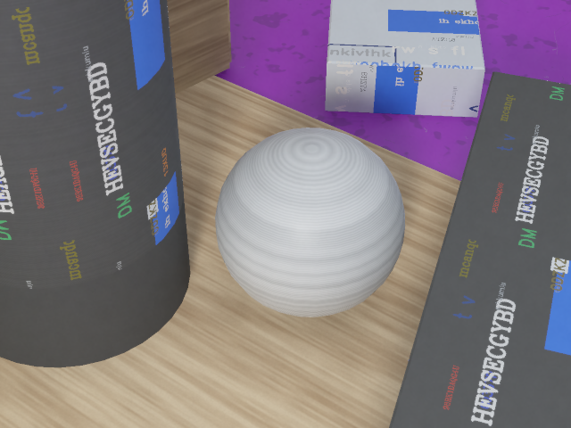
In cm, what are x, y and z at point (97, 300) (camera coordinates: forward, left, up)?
(33.1, 6.2, -2.8)

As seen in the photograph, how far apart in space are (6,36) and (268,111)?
0.687ft

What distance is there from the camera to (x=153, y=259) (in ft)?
1.108

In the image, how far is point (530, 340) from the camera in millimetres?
287

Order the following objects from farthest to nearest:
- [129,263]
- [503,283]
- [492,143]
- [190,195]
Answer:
[190,195]
[492,143]
[129,263]
[503,283]

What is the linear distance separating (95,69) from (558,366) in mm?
153

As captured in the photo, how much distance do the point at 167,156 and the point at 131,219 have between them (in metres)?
0.024

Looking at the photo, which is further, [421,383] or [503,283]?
[503,283]

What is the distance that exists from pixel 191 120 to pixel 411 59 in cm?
10.2

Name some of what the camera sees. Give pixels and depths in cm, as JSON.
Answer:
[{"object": "box", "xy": [404, 57], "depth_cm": 44.5}]

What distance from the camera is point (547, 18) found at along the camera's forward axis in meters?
0.522

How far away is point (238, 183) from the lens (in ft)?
1.101

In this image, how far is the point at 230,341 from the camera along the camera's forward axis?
357 millimetres

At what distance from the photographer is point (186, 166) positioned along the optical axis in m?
0.429

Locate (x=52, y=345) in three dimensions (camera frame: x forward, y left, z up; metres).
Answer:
(0.340, 0.079, -0.045)

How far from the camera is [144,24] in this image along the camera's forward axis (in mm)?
284

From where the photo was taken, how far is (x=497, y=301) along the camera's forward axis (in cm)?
29.8

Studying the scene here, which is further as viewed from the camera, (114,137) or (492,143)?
(492,143)
